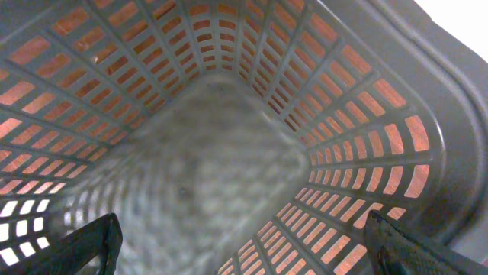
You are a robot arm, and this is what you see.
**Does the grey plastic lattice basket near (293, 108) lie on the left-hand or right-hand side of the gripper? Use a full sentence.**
Aligning the TCP with the grey plastic lattice basket requires a shift to the right.

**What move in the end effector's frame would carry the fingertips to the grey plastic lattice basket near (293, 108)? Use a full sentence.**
Move the gripper 6.4 cm right, 3.5 cm down and 23.7 cm forward.

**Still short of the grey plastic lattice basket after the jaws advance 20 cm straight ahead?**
Yep

